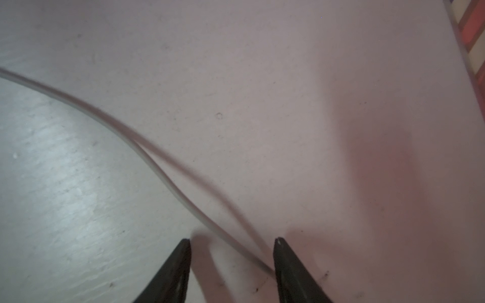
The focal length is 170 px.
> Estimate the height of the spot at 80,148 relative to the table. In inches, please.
about 0.0 inches
